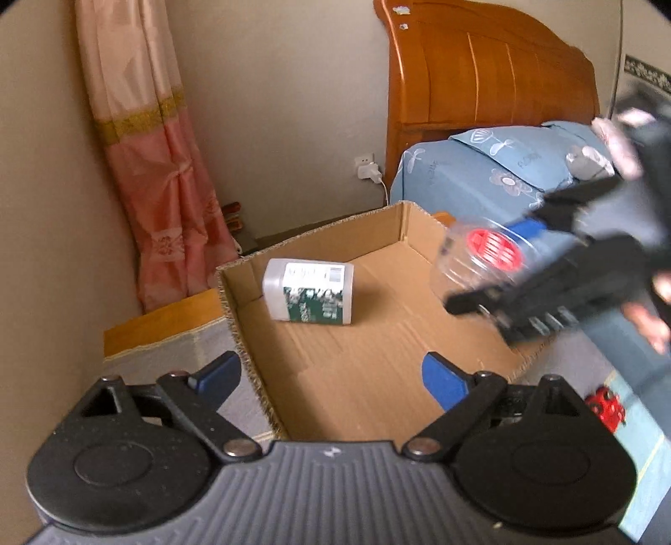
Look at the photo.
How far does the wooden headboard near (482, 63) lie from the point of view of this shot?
Close to 90.5 cm.
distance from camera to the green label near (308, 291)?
28.7 cm.
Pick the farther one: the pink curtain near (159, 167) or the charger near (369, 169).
Probably the charger.
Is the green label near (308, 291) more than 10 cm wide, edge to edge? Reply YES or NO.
NO
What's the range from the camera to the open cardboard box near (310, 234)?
It's 34.3 cm away.
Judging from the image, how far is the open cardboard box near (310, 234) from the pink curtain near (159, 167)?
~51.3 cm
